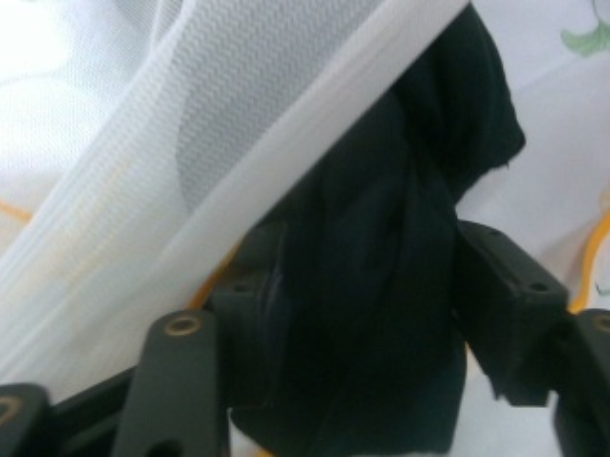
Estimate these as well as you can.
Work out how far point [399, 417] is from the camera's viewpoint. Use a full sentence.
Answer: Point [399, 417] lies at roughly 8.6 cm from the camera.
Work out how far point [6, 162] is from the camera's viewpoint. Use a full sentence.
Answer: Point [6, 162] lies at roughly 13.4 cm from the camera.
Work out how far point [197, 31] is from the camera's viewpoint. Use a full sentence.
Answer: Point [197, 31] lies at roughly 6.5 cm from the camera.
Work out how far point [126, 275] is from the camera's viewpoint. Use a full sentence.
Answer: Point [126, 275] lies at roughly 7.6 cm from the camera.
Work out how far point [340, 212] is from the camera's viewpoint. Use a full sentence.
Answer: Point [340, 212] lies at roughly 8.4 cm from the camera.
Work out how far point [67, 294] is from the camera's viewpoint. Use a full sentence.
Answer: Point [67, 294] lies at roughly 7.6 cm from the camera.
